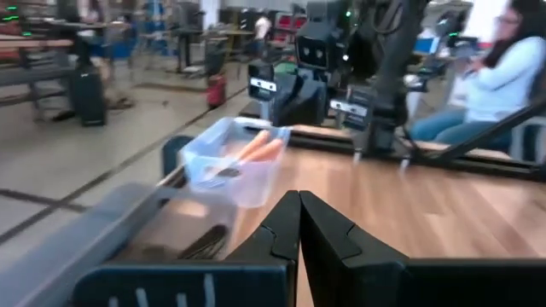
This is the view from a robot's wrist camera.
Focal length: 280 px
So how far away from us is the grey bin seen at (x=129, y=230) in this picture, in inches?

Roughly 13 inches.

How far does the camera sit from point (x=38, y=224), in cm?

Roughly 162 centimeters.

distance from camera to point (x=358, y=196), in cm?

Roughly 50 centimeters.

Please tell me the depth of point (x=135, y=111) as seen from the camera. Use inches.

Roughly 147 inches.

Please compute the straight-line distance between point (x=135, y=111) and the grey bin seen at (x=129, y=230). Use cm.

Roughly 387 centimeters.

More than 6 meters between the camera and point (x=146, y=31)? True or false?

False.

